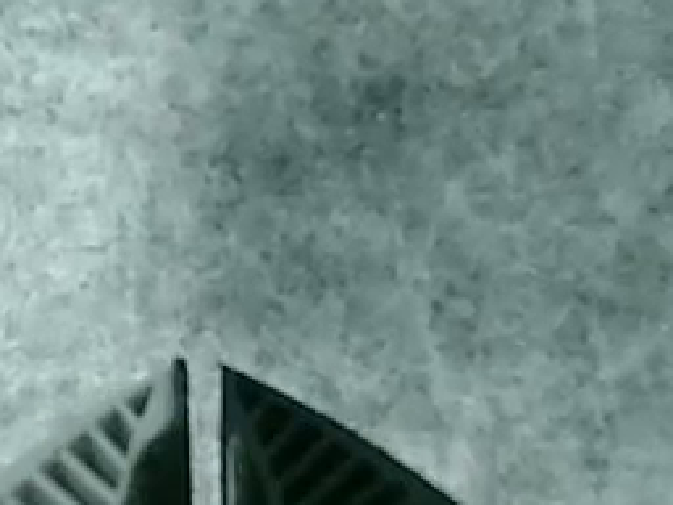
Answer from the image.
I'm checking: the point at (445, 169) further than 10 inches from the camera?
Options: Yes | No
No
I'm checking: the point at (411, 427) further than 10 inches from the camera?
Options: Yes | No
No
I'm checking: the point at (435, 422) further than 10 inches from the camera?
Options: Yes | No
No
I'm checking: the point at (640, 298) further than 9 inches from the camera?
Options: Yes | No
No
